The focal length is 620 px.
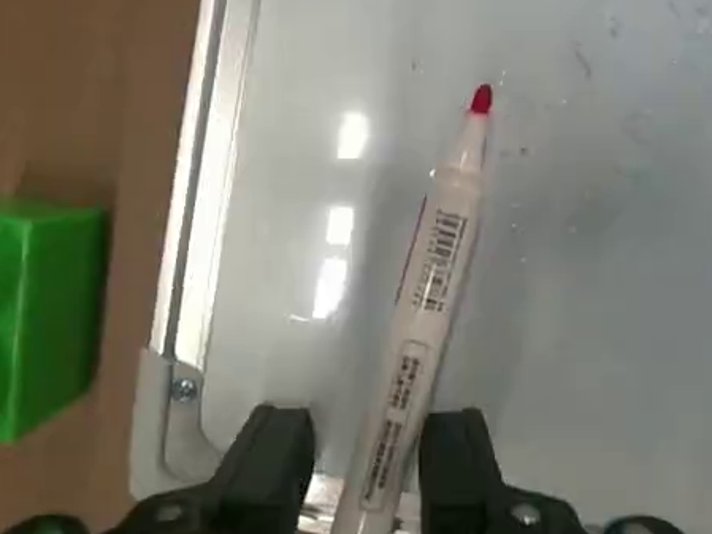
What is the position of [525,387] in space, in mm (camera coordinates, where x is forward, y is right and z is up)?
(166, 46, -33)

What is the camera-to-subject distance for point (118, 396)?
210 millimetres

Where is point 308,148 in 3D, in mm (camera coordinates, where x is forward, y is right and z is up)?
(164, -12, 32)

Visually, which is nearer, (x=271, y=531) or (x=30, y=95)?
(x=271, y=531)

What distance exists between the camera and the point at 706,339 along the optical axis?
158mm

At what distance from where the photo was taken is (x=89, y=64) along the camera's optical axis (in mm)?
192

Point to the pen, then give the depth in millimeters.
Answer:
(430, 255), 155 millimeters

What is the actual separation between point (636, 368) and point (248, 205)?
114mm

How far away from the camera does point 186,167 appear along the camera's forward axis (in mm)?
165

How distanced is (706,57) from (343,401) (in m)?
0.133

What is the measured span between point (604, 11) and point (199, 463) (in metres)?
0.163

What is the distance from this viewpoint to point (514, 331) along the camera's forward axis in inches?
6.46

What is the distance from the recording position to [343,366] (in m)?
0.171

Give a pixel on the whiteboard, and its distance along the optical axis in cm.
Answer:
(655, 173), 15.4 cm

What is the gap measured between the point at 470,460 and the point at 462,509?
1.6 centimetres

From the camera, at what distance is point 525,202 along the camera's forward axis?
159 millimetres

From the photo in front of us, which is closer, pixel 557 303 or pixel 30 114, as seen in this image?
pixel 557 303

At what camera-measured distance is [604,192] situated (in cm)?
15.6

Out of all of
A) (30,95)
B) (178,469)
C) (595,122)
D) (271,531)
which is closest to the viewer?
(271,531)
